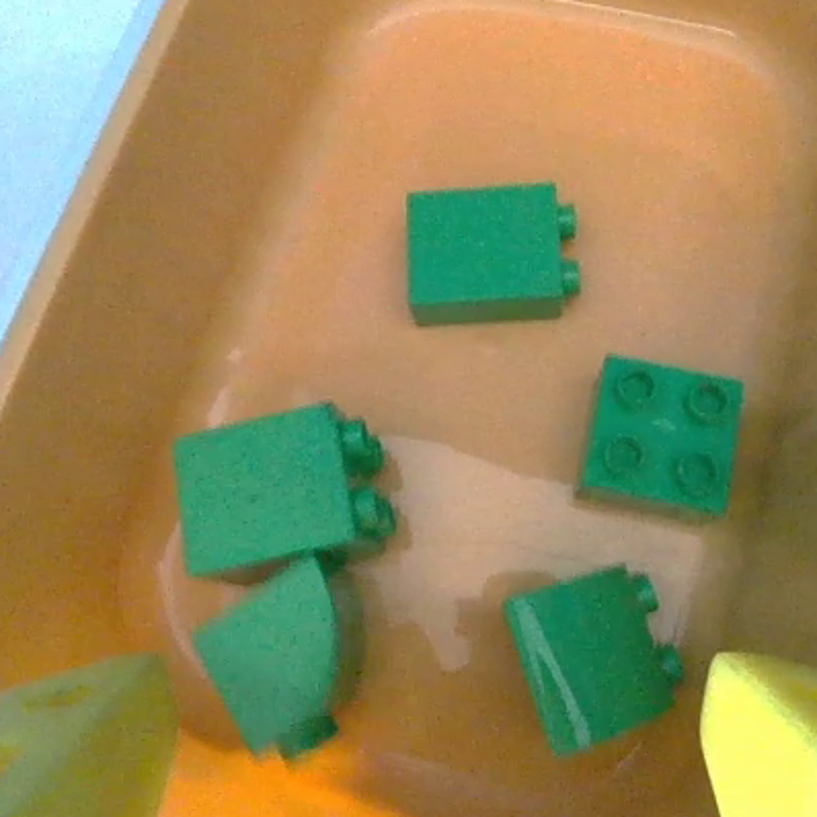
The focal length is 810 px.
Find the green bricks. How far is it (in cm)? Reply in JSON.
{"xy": [485, 251], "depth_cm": 20.2}
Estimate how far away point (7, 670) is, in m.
0.150
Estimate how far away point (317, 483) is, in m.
0.174
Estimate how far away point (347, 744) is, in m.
0.187
